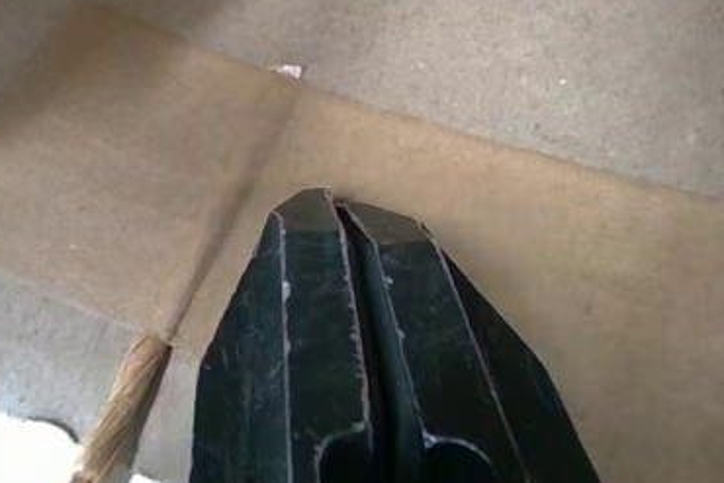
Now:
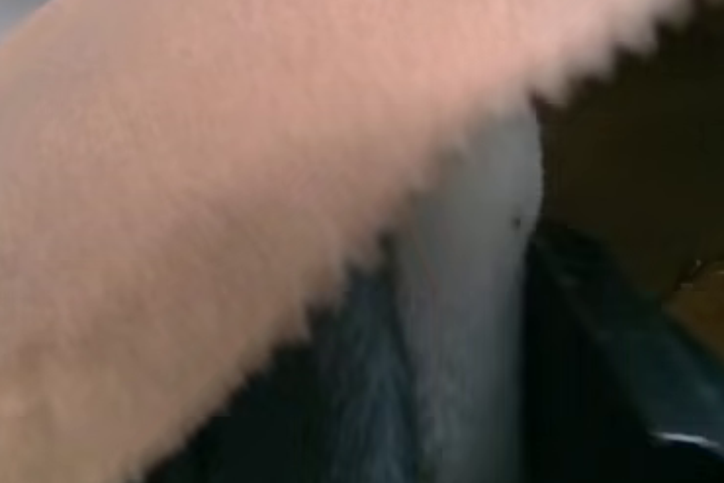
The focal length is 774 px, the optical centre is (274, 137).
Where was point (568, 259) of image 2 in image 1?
on the gripper
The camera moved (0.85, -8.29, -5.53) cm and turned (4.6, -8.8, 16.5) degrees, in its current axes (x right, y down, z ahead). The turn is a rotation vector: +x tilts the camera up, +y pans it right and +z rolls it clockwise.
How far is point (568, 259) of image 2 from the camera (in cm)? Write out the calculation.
Same point in image 1: it moves with the camera, so can't triangulate
Estimated depth ≈ 6.9 cm
